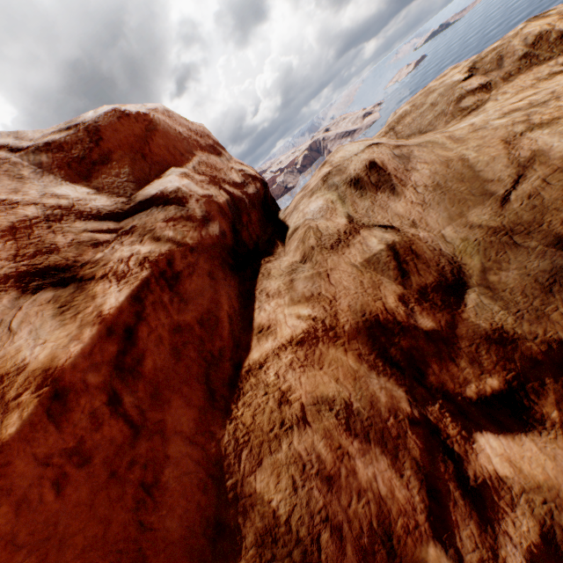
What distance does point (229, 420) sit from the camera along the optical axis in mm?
2574

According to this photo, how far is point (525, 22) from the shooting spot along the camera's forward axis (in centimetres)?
620

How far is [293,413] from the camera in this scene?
8.07ft

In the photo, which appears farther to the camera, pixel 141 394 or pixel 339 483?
pixel 141 394

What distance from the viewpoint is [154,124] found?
15.6ft

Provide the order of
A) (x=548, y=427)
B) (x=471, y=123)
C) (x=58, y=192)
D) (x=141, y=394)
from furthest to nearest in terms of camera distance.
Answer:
(x=471, y=123)
(x=58, y=192)
(x=548, y=427)
(x=141, y=394)

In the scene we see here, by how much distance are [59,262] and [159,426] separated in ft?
6.19

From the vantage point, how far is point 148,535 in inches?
80.1

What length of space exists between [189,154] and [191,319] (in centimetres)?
340

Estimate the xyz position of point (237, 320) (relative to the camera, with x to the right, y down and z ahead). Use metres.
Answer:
(-0.51, 0.46, 3.29)

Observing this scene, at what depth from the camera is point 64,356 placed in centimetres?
209

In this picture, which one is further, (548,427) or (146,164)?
(146,164)

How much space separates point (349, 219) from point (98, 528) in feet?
15.2

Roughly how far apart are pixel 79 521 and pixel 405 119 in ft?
32.9

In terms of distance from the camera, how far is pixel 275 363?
113 inches

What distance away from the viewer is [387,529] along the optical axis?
2076 millimetres

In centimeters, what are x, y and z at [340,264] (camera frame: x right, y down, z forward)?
(83, -24, 392)

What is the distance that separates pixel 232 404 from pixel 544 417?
2.98 m

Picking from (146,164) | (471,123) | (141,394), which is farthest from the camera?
(471,123)

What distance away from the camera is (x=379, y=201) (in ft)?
16.2

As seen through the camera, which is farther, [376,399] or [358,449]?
[376,399]

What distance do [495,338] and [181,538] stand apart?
11.6 feet

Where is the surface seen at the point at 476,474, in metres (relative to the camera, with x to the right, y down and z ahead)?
(1.73, 1.71, 2.50)
